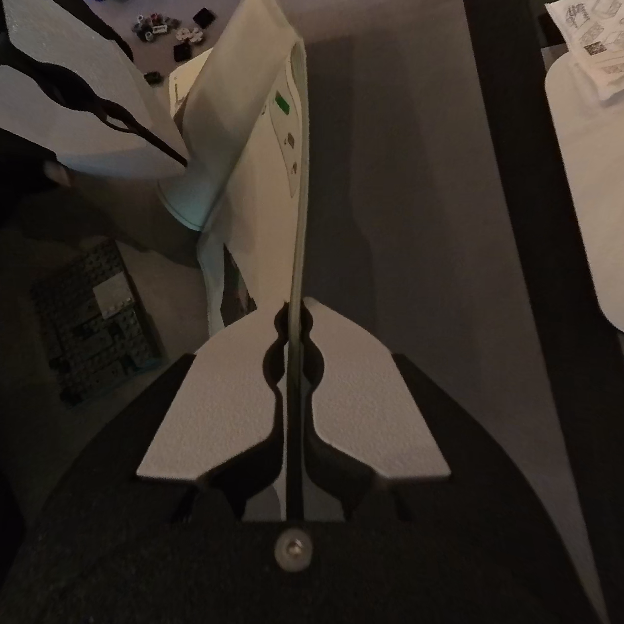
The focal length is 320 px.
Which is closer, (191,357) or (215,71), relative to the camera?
(191,357)

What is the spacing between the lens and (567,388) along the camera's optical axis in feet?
0.747

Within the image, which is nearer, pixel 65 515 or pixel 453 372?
pixel 65 515

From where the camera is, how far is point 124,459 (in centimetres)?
6.3

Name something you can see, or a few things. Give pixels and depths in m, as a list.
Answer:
- black bar (513, 146): 0.265 m
- flat grey lego build (96, 326): 0.279 m
- white tray (597, 209): 0.245 m

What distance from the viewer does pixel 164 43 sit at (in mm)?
333

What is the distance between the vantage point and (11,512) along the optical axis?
0.255m

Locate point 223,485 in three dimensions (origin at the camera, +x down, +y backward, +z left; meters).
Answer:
(0.035, -0.063, 0.018)

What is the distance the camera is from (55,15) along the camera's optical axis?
0.141 metres

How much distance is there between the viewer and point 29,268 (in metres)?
0.304

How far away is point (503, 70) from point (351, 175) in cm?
14.5

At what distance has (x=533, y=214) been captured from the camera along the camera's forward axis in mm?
253

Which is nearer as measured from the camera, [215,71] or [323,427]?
[323,427]

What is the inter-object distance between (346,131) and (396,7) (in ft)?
0.410

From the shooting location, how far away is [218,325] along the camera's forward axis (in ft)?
0.806

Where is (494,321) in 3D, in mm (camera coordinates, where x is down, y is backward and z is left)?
(8, -242, -131)

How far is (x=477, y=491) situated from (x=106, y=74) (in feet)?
0.686

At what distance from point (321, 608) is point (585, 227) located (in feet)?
0.971
